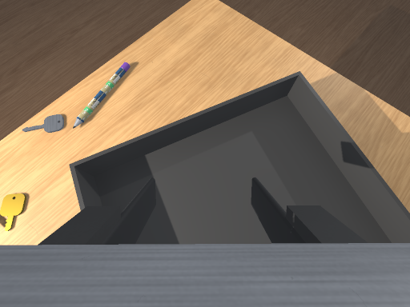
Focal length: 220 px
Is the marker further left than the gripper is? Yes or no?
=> Yes
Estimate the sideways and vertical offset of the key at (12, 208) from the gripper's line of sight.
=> Left: 24.5 centimetres, down: 6.3 centimetres
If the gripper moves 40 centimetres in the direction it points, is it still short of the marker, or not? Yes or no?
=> No
